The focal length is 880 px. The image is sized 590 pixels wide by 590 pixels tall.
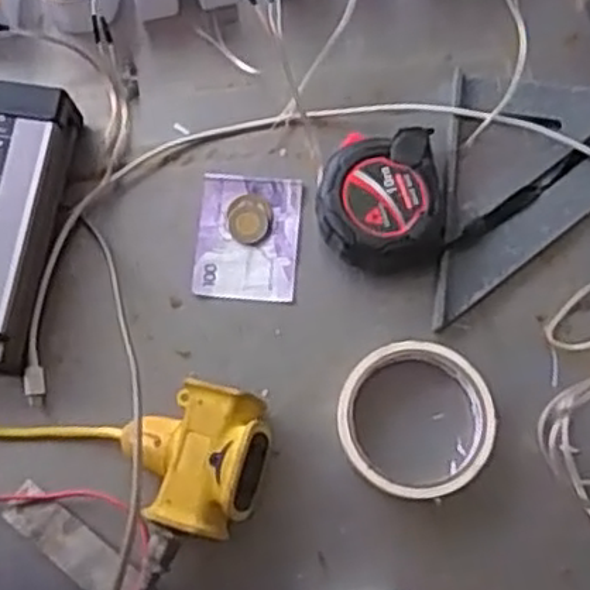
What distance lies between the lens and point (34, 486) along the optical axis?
21.10 inches

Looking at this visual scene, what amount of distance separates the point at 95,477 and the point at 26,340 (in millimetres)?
97

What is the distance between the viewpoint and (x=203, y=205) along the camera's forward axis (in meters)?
0.58

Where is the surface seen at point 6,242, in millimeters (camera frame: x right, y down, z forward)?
(-175, -33, 528)

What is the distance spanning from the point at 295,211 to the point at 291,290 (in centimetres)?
5.5

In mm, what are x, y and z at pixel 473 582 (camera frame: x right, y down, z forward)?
(108, 172, 547)

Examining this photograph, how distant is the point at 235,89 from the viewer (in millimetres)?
599

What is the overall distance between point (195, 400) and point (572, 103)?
0.32 meters

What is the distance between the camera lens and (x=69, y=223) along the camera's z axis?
574mm

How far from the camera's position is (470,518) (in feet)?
1.83

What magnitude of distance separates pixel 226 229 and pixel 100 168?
94mm

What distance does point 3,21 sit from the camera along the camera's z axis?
1.877 ft

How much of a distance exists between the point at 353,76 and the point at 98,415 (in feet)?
0.95

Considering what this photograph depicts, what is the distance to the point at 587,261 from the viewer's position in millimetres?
572

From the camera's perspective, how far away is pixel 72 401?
55.9 cm

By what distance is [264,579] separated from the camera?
1.841ft

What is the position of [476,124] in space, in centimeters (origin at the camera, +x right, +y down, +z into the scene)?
(12.1, -11.5, 58.0)
